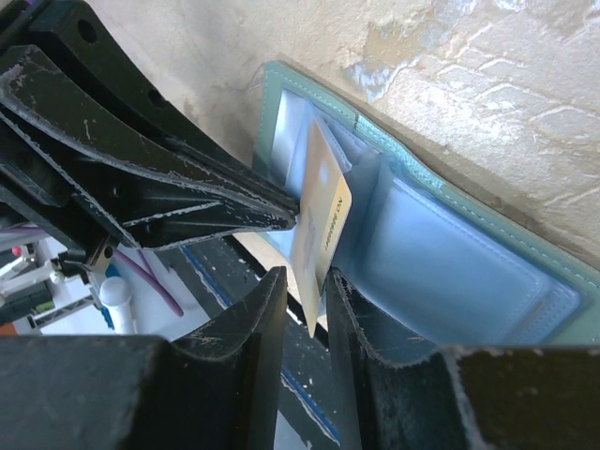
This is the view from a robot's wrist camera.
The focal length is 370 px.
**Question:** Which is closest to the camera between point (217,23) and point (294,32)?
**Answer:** point (294,32)

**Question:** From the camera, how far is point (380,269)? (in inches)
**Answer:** 5.7

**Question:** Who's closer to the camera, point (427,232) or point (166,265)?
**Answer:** point (427,232)

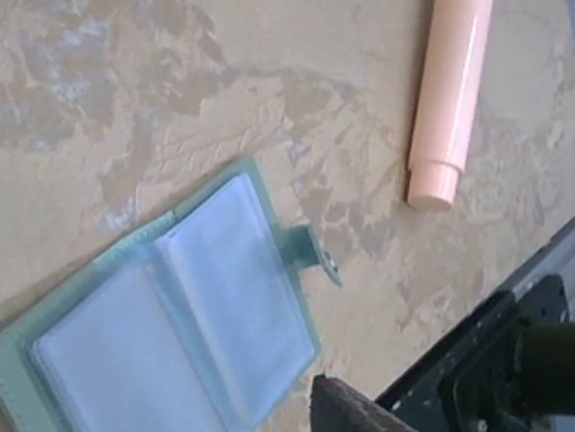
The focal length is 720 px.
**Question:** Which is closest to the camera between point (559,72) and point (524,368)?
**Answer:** point (524,368)

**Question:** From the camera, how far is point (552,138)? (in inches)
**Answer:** 24.9

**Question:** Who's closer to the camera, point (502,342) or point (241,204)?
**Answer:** point (241,204)

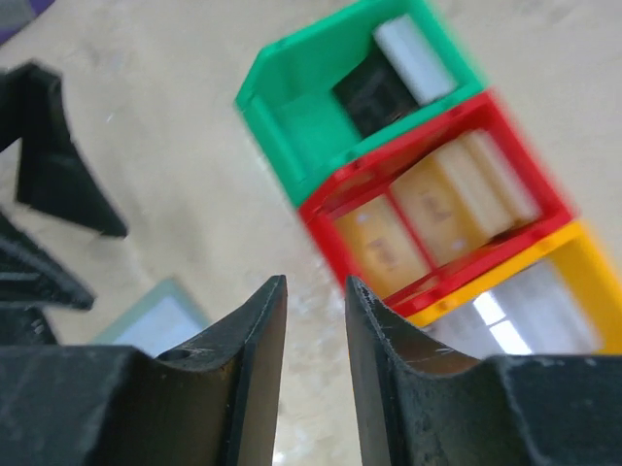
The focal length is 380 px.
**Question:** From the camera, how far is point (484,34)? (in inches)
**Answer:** 15.5

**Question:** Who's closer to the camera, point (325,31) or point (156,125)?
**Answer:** point (325,31)

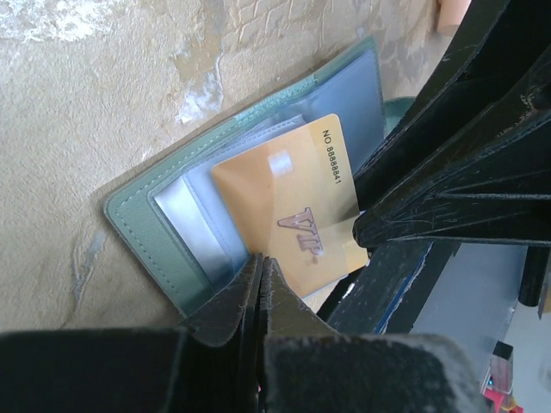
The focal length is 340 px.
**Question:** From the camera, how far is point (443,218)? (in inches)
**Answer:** 5.2

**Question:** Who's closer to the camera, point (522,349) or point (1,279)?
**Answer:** point (1,279)

